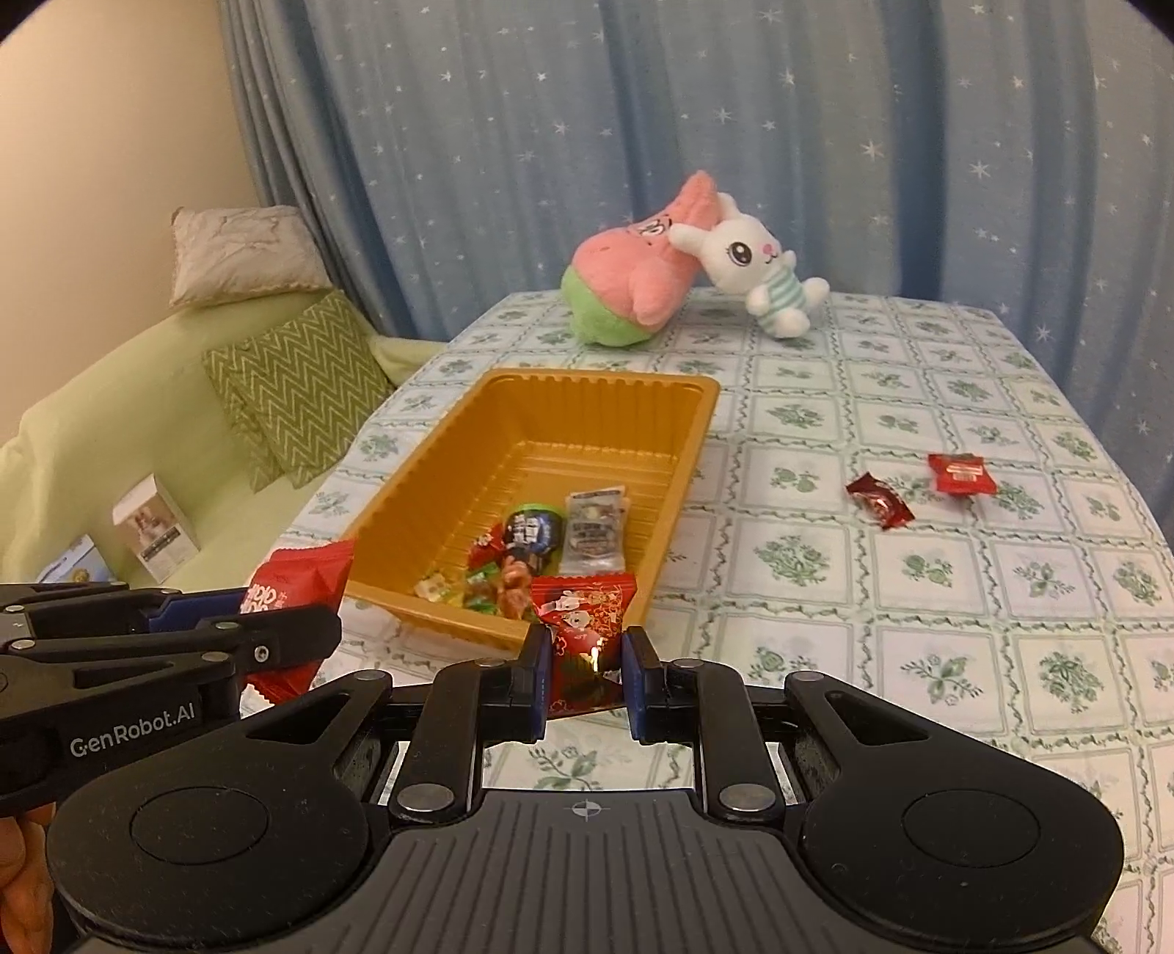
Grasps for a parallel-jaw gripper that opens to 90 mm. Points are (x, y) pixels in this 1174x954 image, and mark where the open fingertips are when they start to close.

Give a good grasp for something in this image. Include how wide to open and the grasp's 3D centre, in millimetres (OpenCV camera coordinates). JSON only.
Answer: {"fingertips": [[922, 476], [1005, 503]], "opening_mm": 75, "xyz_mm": [294, -14, 352]}

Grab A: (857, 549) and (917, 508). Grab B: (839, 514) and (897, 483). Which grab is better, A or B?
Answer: B

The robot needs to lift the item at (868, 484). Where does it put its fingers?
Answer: [[850, 519], [901, 483]]

